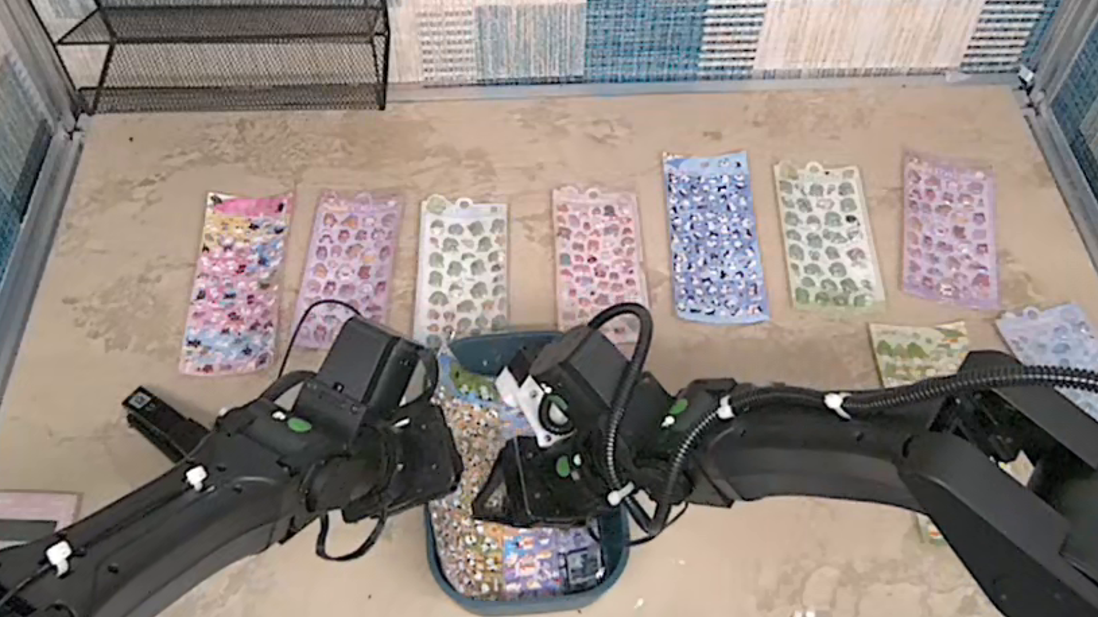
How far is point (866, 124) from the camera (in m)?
1.202
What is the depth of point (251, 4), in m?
1.160
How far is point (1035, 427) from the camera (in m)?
0.516
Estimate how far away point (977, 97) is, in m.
1.225
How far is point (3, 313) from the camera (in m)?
1.100
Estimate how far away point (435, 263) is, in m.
1.067
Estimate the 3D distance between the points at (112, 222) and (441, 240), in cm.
36.5
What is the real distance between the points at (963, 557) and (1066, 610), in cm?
5.0
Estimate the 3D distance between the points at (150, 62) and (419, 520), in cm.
66.7
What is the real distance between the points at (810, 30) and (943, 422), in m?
0.765
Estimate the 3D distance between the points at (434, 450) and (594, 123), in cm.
52.2
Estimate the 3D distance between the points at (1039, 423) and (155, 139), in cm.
98.3
